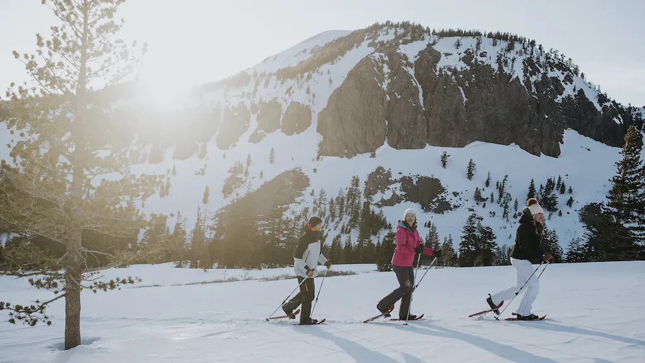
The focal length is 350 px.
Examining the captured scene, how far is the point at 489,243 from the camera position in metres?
42.0

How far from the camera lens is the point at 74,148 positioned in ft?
22.6

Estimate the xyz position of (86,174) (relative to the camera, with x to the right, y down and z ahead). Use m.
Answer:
(-4.61, -0.14, 6.82)

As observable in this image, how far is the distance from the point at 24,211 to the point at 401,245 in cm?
671

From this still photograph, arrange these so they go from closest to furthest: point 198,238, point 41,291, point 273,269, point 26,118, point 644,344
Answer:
point 644,344 → point 26,118 → point 41,291 → point 273,269 → point 198,238

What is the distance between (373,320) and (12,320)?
6.61 metres

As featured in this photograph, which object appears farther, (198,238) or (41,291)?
(198,238)

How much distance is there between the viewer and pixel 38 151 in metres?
6.27

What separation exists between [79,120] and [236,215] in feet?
118

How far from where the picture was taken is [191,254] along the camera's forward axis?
4631 centimetres

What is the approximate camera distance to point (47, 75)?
6477mm

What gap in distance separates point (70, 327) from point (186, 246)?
135ft

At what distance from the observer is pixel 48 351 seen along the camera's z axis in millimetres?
6273

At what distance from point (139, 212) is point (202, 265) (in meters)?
32.1

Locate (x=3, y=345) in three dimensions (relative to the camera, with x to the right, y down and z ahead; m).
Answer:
(-5.95, 3.06, 6.51)

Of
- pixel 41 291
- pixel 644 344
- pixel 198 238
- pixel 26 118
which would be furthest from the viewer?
pixel 198 238

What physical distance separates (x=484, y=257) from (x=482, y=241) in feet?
7.80

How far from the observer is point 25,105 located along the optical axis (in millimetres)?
6301

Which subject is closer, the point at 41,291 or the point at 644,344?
the point at 644,344

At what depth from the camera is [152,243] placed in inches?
280

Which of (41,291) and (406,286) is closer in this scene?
(406,286)

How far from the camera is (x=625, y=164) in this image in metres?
29.4

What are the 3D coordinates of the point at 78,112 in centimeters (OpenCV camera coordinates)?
(-474, -133, 678)
